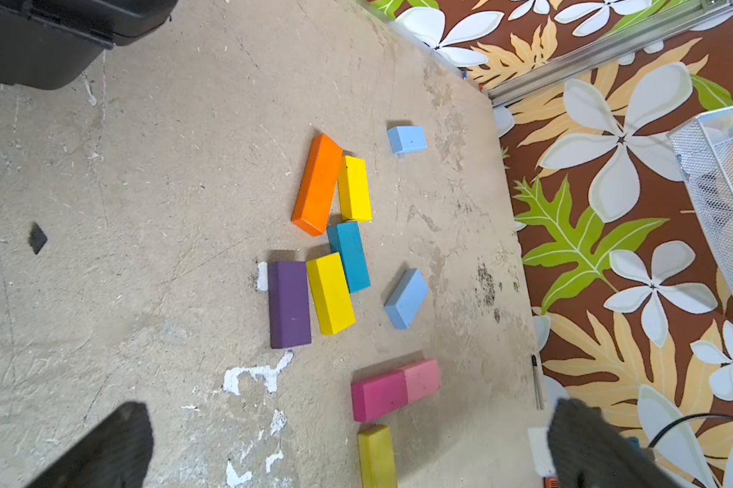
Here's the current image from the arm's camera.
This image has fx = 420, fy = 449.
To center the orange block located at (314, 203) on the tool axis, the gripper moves 3.8 centimetres to the left and 8.6 centimetres down.
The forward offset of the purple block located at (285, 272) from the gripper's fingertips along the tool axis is 19.9 centimetres.
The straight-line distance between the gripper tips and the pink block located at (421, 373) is 35.0 centimetres.
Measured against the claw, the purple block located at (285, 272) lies left.
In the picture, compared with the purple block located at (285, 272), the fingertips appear lower.
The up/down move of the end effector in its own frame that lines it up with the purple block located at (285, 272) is 11.0 centimetres down.
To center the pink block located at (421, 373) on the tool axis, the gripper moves 6.4 centimetres to the right and 25.4 centimetres down.
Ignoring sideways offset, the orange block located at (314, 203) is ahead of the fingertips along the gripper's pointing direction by 26.0 centimetres.
